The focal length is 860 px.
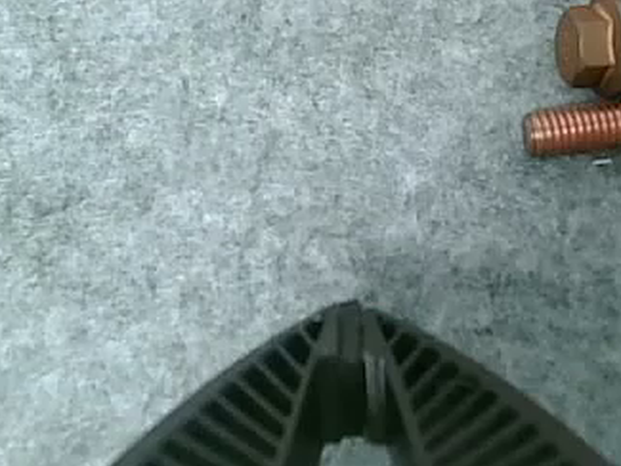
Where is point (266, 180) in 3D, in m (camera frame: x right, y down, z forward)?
(-0.008, -0.010, 0.168)

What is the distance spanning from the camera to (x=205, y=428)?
0.340ft

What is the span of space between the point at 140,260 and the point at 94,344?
1.7 cm

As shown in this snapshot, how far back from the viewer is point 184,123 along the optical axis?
0.173m

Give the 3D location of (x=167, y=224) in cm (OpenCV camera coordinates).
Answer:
(-2.7, -0.2, 16.8)

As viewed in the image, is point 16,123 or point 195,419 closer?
point 195,419

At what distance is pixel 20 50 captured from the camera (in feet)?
0.589

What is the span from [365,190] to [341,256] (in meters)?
0.014

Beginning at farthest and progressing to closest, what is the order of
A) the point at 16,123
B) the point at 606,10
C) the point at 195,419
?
the point at 16,123, the point at 606,10, the point at 195,419

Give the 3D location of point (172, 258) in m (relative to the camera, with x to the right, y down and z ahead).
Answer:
(-0.025, 0.005, 0.166)

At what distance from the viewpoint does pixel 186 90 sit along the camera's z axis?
175 mm

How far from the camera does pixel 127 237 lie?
16.8 centimetres

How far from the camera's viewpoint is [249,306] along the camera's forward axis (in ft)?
0.533

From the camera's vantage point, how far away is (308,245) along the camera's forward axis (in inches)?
6.47

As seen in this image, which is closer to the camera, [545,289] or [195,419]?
[195,419]

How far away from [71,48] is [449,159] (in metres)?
0.079

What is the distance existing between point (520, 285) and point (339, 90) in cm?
5.3

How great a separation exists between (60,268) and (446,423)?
0.091 meters

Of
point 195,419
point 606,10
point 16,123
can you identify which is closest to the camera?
point 195,419

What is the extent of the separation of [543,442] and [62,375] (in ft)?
0.318

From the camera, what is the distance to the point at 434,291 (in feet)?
0.525

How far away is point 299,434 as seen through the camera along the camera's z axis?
10.4 cm

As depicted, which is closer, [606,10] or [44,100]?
[606,10]
